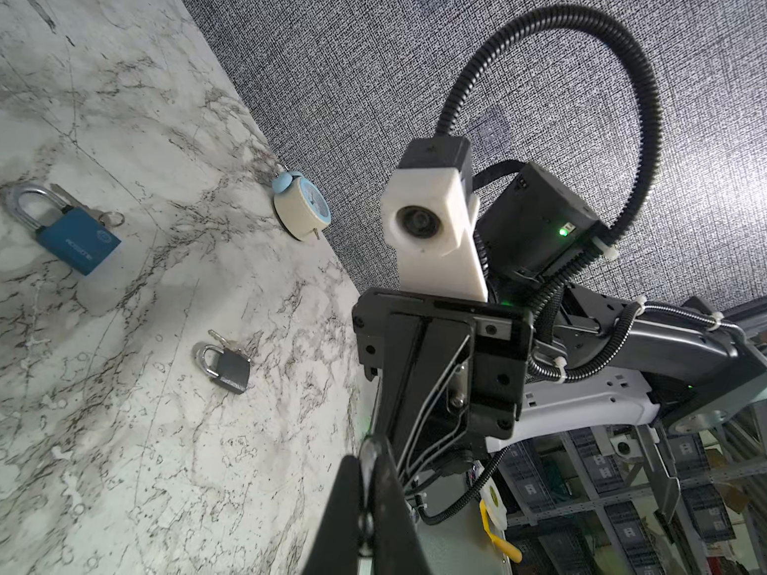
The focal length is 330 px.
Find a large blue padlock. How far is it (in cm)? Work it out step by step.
Pixel: (75, 238)
Opposite edges: (40, 243), (73, 205)
Apparent size = √((73 − 40)² + (243 − 205)²) = 50 px
Real size ≈ 3.2 cm
Depth = focal length × real size / apparent size = 330 × 3.2 / 50 = 21.1 cm
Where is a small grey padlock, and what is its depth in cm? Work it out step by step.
Pixel: (231, 374)
Opposite edges: (201, 346), (247, 381)
Apparent size = √((247 − 201)² + (381 − 346)²) = 58 px
Real size ≈ 5.0 cm
Depth = focal length × real size / apparent size = 330 × 5.0 / 58 = 28.4 cm
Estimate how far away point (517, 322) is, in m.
0.176
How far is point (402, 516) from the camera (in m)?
0.069
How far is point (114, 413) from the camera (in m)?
0.217
